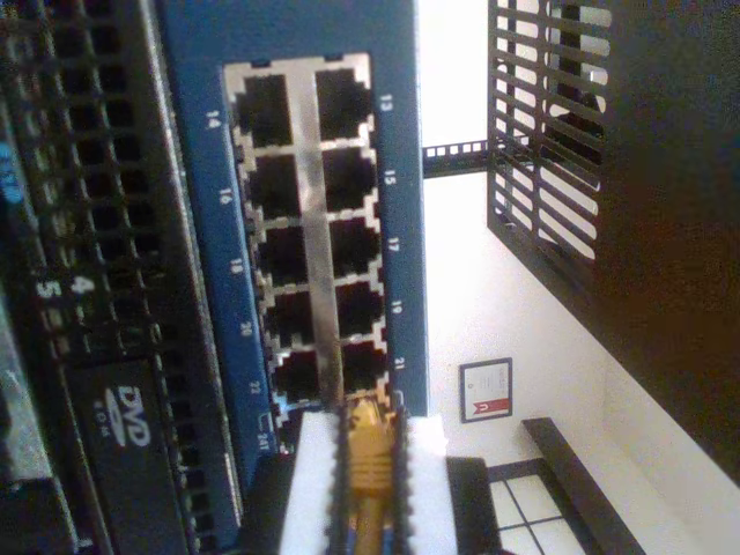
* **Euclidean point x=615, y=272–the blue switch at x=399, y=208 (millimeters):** 278
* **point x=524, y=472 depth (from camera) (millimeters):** 4419
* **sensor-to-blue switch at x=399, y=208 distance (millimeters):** 137
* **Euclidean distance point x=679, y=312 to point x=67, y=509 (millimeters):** 278
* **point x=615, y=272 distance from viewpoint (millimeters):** 385
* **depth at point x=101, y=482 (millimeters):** 134
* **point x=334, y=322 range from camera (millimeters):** 144
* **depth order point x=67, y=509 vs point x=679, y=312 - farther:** point x=679, y=312
